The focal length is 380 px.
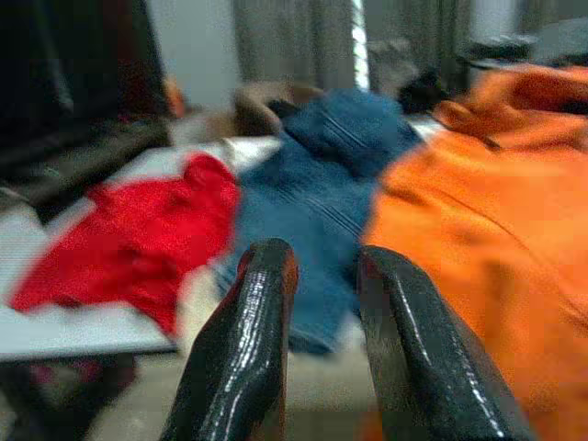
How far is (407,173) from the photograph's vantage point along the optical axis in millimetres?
329

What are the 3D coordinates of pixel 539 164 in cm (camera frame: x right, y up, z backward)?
(19.7, 4.4, -30.3)

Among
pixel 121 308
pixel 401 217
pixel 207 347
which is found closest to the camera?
pixel 207 347

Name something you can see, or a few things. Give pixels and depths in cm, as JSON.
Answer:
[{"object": "blue garment", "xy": [322, 194], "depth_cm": 37.6}]

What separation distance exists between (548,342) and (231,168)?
44.5 centimetres

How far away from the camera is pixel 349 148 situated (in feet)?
1.303

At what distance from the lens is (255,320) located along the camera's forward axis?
6.5 cm

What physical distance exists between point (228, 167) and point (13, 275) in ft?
0.999

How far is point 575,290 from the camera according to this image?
22.7 centimetres

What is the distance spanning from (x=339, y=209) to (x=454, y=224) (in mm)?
108

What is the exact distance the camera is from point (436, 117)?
0.423m

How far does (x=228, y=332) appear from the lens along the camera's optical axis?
0.065 metres

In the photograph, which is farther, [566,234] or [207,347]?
[566,234]

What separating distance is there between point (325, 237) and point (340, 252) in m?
0.022

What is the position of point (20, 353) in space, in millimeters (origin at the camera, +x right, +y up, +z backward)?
(-253, -123, -338)

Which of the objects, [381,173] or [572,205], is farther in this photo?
[381,173]

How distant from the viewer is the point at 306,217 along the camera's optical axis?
1.132 ft

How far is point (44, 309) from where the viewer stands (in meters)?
0.393
